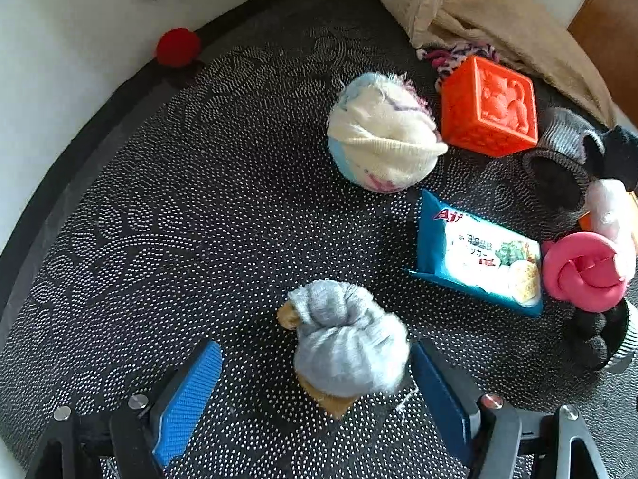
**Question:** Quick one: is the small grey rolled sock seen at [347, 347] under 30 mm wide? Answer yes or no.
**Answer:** No.

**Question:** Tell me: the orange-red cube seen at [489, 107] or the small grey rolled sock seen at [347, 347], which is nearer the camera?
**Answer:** small grey rolled sock

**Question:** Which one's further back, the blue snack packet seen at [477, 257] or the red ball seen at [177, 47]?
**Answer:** red ball

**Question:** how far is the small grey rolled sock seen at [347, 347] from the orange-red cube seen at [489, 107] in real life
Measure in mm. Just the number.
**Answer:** 163

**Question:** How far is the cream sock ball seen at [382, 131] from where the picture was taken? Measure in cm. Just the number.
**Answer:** 13.1

